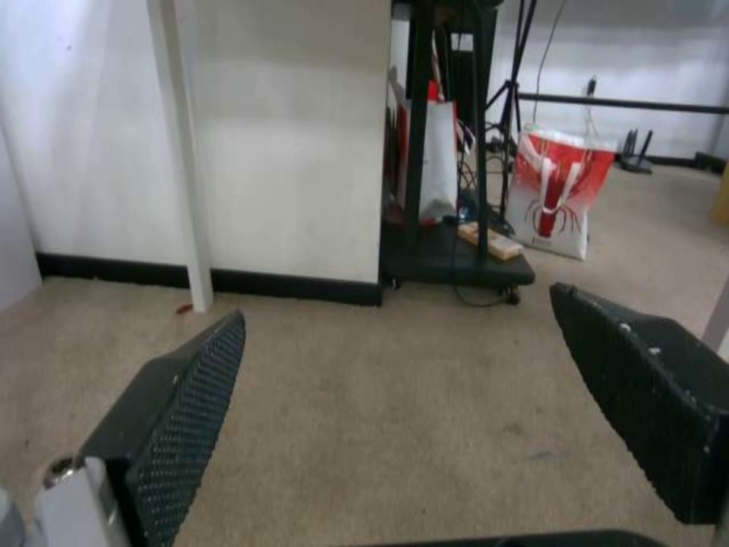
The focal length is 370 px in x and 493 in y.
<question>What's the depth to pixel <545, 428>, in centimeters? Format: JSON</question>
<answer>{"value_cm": 65.9}</answer>
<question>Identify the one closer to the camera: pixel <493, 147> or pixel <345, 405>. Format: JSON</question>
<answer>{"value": "pixel <345, 405>"}</answer>
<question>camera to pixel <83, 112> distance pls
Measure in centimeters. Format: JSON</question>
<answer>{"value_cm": 84.2}</answer>
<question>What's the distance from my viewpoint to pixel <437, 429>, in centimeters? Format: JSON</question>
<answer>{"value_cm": 64.8}</answer>
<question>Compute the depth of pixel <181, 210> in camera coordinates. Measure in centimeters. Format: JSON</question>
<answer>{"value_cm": 80.4}</answer>
